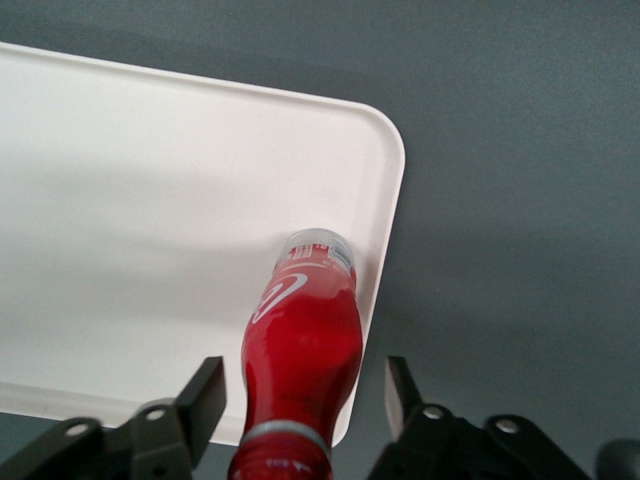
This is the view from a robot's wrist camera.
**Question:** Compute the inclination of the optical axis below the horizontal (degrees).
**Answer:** 73 deg

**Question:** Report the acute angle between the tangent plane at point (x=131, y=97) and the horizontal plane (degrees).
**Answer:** 0 deg

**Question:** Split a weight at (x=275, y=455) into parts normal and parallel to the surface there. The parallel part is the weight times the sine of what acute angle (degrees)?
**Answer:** 86 deg

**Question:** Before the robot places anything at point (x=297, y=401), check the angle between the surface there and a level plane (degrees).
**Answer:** 75 deg

